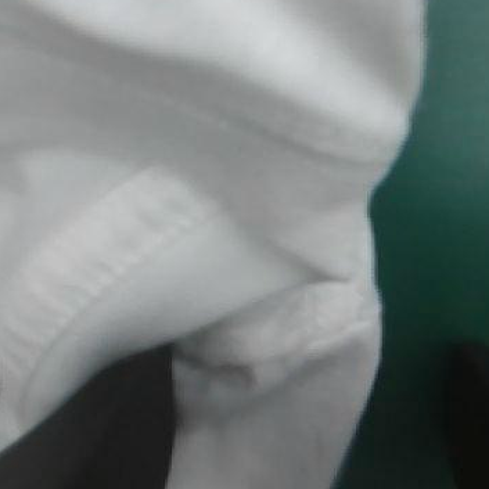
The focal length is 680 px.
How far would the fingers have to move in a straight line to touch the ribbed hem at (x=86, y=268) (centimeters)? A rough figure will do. Close to 5 centimeters.
